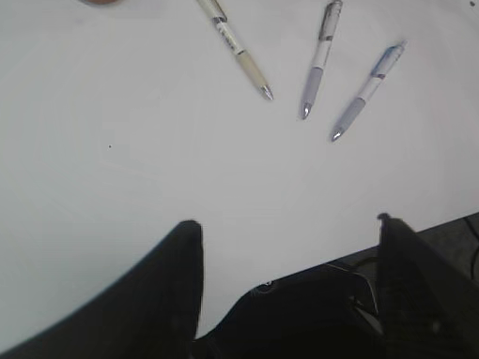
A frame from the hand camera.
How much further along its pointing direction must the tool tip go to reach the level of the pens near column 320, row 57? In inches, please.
~14.4 inches

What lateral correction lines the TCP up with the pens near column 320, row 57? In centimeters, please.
Right 3.3 centimeters

